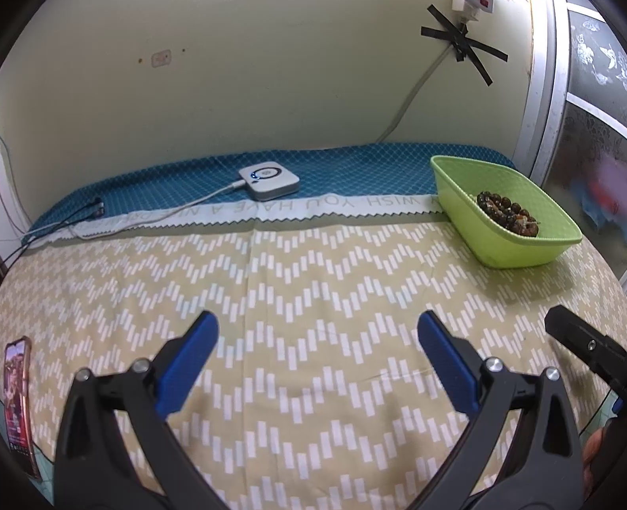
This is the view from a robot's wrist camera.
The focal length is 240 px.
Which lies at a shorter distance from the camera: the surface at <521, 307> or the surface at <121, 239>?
The closer one is the surface at <521, 307>.
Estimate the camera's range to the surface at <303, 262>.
Roughly 0.199m from the viewpoint.
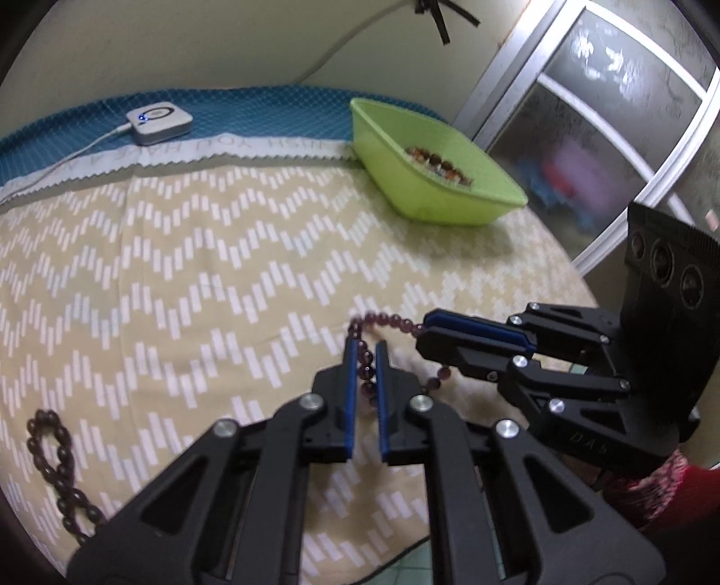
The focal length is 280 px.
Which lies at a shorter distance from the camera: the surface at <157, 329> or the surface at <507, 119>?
The closer one is the surface at <157, 329>.
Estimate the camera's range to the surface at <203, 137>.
Roughly 0.200m from the viewpoint.
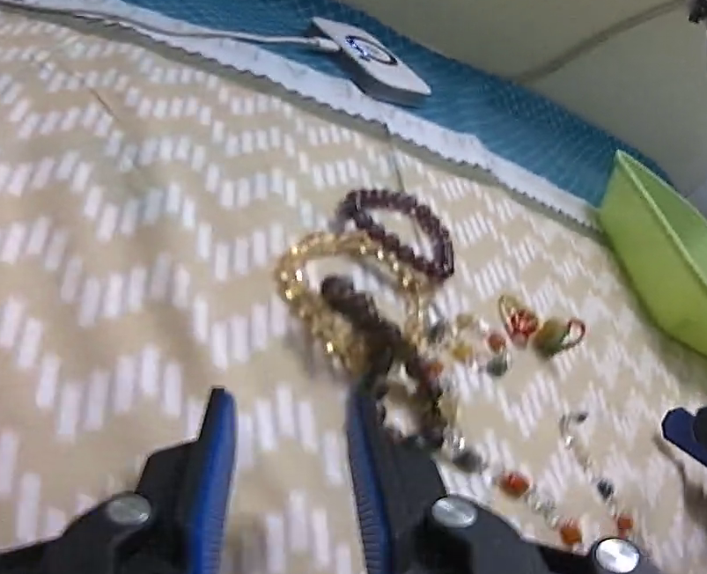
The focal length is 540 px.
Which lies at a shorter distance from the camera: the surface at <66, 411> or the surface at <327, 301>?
The closer one is the surface at <66, 411>.
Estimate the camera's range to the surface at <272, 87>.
Roughly 0.272m from the viewpoint.
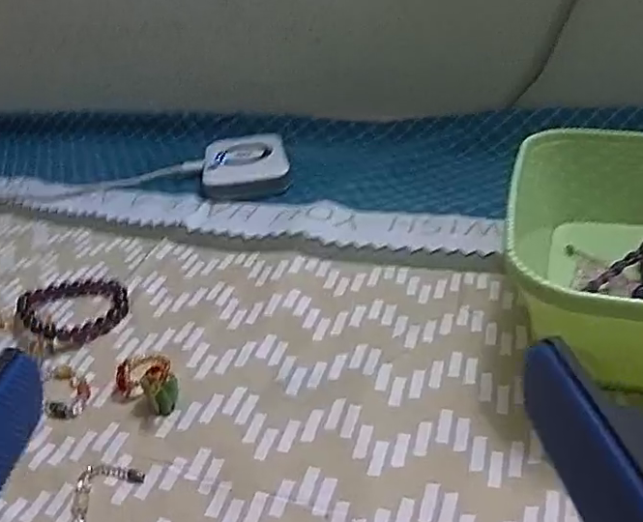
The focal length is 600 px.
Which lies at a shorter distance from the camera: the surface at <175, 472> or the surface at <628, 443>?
The closer one is the surface at <628, 443>.
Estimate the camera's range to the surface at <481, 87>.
Roughly 0.449m from the viewpoint.
